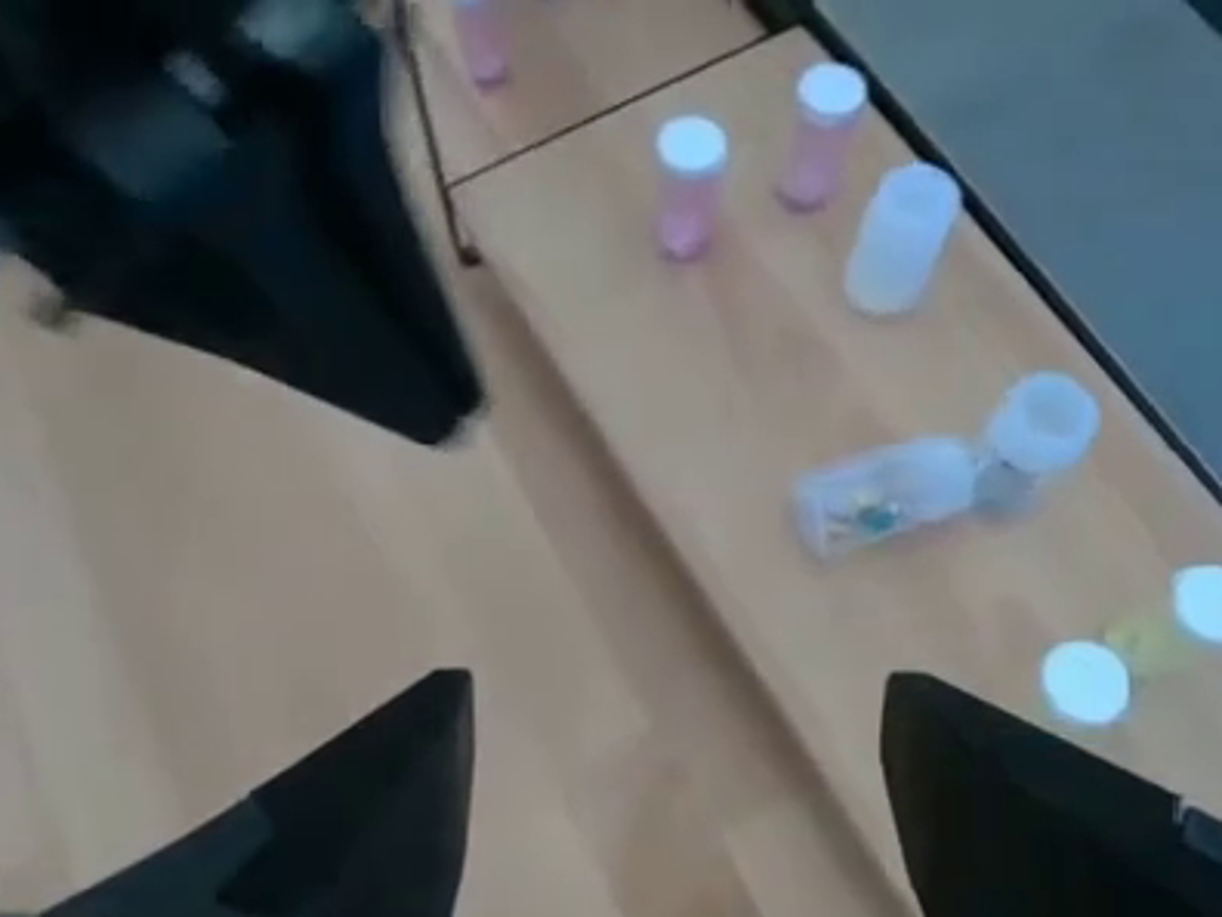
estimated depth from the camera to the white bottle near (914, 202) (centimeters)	37.8
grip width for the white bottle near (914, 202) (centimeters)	3.3
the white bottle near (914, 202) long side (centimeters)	6.3
